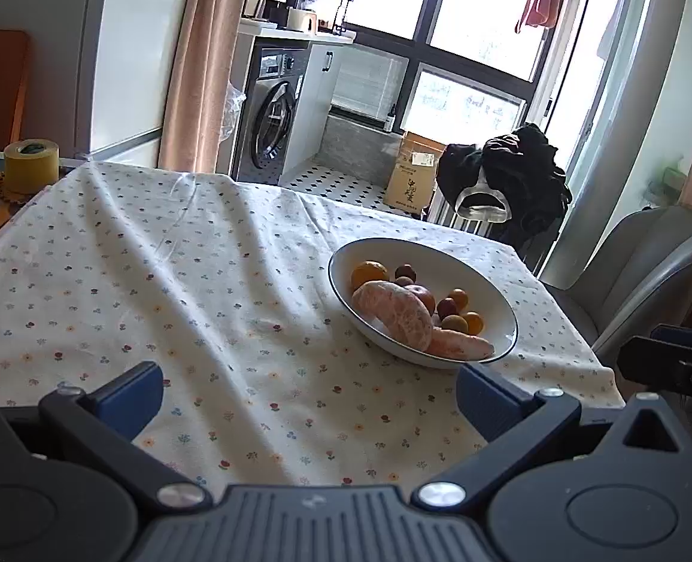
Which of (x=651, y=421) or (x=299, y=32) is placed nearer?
(x=651, y=421)

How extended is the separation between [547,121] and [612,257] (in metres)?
1.234

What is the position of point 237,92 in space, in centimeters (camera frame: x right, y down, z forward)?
(-39.4, -69.8, 151.1)

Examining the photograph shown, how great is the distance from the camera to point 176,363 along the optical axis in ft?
1.075

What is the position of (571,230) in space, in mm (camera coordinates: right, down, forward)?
(785, -166, 1394)

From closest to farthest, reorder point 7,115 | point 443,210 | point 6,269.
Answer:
point 6,269 → point 7,115 → point 443,210

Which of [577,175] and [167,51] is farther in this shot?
[577,175]

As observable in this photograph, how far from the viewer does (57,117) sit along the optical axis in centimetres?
89.0

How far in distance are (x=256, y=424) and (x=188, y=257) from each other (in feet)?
0.725

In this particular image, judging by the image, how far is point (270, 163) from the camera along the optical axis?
7.121ft

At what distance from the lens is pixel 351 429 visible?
32.9 cm

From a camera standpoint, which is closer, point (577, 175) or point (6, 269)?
point (6, 269)

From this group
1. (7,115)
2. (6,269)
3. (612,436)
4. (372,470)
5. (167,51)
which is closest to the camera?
(612,436)

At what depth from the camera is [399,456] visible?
1.043 feet

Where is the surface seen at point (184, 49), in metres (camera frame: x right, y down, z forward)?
(-0.466, -0.677, 1.114)

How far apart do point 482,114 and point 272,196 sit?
8.375 feet

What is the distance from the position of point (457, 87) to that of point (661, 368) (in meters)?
2.930

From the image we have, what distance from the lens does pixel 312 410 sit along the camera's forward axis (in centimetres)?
33.3

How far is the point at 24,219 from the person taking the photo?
39.2 cm

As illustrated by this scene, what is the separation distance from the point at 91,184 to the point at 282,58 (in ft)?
5.100

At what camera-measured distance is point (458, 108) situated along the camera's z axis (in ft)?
9.138

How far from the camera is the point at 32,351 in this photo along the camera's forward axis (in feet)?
0.916

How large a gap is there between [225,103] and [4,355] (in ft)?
4.494
